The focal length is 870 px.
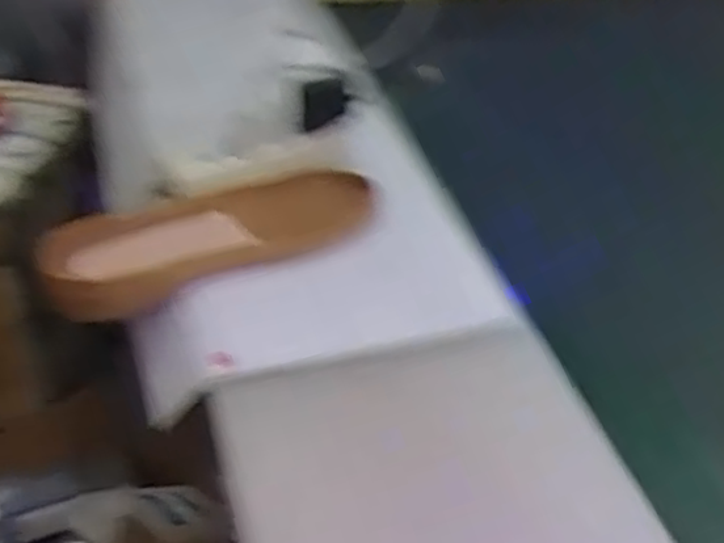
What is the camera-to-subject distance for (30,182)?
989mm

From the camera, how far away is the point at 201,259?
0.676 meters

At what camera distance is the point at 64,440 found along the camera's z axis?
115.4cm

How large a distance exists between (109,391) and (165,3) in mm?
541

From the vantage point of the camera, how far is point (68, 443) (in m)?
1.157

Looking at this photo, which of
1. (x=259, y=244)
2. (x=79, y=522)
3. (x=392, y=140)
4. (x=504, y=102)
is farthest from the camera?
(x=504, y=102)

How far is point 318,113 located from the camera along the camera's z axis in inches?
30.82

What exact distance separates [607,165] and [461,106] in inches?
9.23

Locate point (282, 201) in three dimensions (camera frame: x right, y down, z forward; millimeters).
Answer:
(-68, -60, 747)

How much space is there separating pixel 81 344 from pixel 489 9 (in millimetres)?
756

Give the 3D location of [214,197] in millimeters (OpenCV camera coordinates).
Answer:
(-126, -63, 745)

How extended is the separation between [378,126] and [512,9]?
0.536 meters

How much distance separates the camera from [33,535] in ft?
3.511

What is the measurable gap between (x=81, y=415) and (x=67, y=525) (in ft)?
0.456

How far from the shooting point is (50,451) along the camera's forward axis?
1158 millimetres

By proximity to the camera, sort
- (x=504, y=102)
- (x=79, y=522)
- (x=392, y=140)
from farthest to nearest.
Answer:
(x=504, y=102) → (x=79, y=522) → (x=392, y=140)

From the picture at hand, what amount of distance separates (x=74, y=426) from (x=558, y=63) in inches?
32.96

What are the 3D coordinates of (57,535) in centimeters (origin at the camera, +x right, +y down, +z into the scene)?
(-39.0, 33.8, 112.3)

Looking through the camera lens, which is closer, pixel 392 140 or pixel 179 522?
pixel 392 140

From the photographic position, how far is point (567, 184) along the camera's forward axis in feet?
4.268

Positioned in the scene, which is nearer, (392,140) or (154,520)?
(392,140)

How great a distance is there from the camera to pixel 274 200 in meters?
0.748

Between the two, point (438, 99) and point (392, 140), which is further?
point (438, 99)
